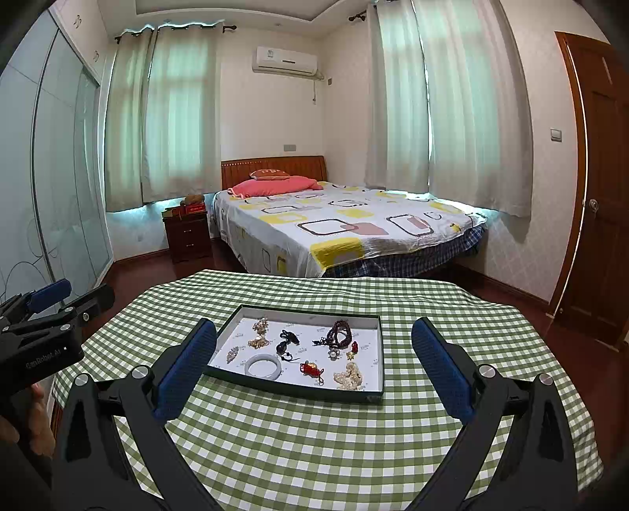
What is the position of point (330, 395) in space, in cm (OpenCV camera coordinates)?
(2.5, 22.6, 33.8)

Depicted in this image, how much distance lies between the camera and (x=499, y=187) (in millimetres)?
1276

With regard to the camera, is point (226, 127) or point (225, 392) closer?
point (225, 392)

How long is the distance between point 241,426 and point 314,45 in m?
3.77

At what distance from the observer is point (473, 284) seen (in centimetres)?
158.6

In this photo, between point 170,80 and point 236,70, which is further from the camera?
point 236,70

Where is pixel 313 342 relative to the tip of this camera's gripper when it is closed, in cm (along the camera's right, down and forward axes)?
(-0.2, 15.0, 35.4)

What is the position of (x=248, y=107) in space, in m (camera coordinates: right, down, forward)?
(-0.784, -1.739, 2.444)

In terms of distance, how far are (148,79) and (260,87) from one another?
138.8cm

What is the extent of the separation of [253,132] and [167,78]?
50.59 inches

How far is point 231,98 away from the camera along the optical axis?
2.30m

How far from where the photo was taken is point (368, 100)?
86.00 inches

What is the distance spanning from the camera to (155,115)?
182.1 cm

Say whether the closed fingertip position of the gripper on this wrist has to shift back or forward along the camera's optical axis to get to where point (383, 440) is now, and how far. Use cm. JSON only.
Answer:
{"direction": "forward", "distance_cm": 13.6}

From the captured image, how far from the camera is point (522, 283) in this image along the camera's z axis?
1.28m

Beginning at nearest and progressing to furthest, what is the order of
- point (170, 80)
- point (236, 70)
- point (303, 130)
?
1. point (170, 80)
2. point (236, 70)
3. point (303, 130)

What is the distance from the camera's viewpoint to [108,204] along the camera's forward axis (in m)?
1.82

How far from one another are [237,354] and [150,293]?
44.8cm

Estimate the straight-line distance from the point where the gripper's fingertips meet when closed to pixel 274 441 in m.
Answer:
0.28

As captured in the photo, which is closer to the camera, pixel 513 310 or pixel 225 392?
pixel 225 392

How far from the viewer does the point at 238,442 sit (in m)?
0.26

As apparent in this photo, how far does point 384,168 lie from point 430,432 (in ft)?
7.33

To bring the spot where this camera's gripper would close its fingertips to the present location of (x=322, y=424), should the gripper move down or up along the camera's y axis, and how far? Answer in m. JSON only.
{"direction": "down", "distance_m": 0.223}

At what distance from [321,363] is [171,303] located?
0.48m

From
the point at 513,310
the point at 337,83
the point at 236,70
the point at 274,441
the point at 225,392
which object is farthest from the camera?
the point at 337,83

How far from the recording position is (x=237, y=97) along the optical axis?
7.640 ft

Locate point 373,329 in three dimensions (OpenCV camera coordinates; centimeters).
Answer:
(13.3, 17.0, 51.4)
